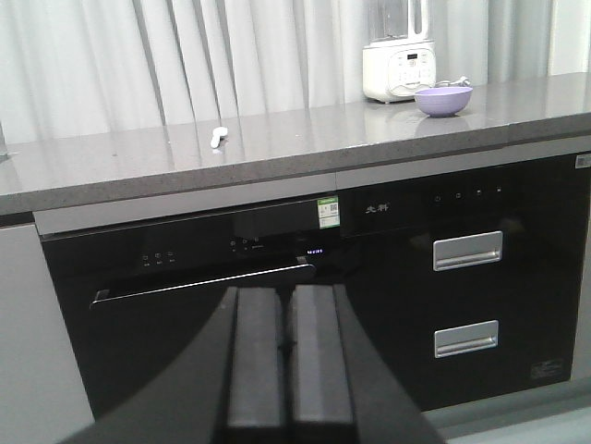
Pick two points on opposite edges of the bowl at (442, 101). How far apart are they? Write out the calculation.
Physical size ≈ 11.8 cm
Edges: (416, 101), (468, 101)
Size in pixels = 468 − 416 = 52 px
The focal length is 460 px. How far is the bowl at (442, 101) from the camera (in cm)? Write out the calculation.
Distance from the camera = focal length × physical size / size in pixels = 460 × 11.8 / 52 = 104.4 cm
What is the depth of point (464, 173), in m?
0.989
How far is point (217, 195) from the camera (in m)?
0.919
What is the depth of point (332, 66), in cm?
150.8
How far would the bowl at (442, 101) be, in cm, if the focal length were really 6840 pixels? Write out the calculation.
Distance from the camera = focal length × physical size / size in pixels = 6840 × 11.8 / 52 = 1552.2 cm
